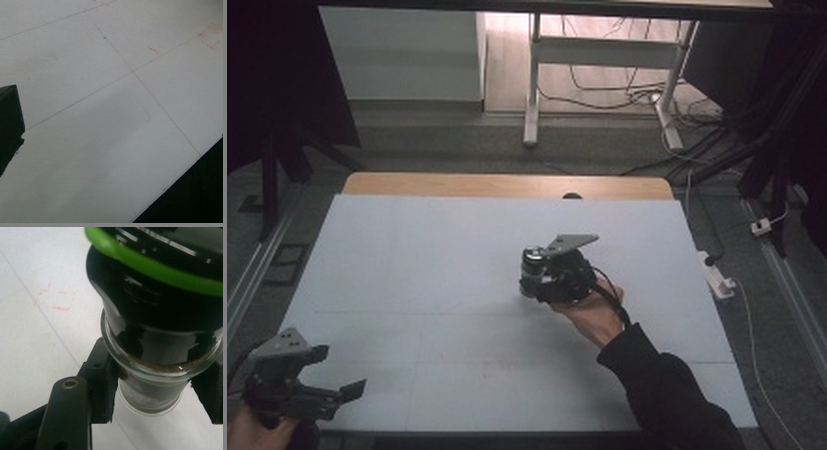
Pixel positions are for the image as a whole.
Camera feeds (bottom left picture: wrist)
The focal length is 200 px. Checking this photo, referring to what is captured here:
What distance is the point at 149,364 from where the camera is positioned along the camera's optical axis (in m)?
0.06

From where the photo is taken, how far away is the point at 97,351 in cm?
8.6

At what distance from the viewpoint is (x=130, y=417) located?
0.516 feet

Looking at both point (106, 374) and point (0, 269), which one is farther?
point (0, 269)

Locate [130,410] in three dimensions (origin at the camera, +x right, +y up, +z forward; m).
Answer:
(0.015, -0.057, 0.160)

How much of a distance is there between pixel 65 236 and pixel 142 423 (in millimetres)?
271

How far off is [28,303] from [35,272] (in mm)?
50

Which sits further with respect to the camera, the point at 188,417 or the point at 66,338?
the point at 66,338

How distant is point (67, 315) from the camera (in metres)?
0.22

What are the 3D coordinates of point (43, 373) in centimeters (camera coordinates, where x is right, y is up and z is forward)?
(-6.0, -3.1, 18.9)

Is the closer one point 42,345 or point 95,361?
point 95,361

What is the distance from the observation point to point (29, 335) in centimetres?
21.3

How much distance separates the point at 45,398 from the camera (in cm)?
17.6

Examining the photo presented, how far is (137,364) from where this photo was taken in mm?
64

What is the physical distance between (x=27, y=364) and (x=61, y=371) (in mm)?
34

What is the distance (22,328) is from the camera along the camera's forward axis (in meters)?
0.22
